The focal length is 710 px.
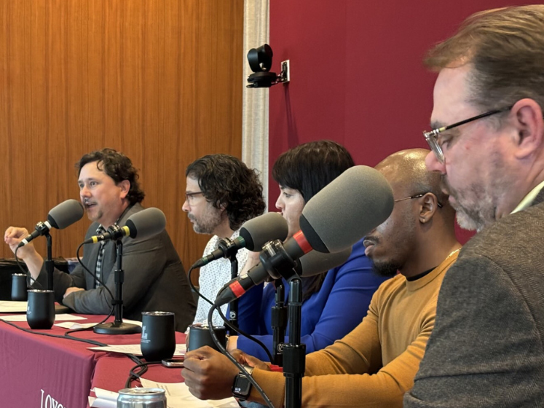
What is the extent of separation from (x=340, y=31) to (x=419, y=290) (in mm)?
2695

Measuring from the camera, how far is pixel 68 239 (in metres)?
5.47

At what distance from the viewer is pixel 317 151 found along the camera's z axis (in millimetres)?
2170

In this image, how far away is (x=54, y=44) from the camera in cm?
543

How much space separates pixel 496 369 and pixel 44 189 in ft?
16.7

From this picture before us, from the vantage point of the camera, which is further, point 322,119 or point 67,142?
point 67,142

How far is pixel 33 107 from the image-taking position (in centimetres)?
538

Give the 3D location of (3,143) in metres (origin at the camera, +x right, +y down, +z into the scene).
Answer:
(-1.97, -0.44, 5.30)

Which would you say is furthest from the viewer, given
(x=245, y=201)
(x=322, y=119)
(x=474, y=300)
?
(x=322, y=119)

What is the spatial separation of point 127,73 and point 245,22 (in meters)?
1.05

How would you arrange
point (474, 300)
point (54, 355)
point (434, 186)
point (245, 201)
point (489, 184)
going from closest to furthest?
point (474, 300) < point (489, 184) < point (434, 186) < point (54, 355) < point (245, 201)

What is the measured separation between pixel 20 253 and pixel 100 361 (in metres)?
1.67

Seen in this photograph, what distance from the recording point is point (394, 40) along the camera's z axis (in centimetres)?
340

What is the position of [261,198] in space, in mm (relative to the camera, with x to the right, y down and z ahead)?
(-46, -25, 3207)

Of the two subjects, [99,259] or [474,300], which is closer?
[474,300]

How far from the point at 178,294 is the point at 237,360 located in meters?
1.55

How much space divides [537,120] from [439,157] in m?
0.18

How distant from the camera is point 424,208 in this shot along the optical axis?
1681mm

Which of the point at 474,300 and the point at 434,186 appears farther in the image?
the point at 434,186

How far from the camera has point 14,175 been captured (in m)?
5.34

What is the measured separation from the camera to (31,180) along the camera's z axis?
5379 millimetres

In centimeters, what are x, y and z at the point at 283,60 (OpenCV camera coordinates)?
(8, -99, 490)

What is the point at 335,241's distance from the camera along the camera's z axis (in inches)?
43.0
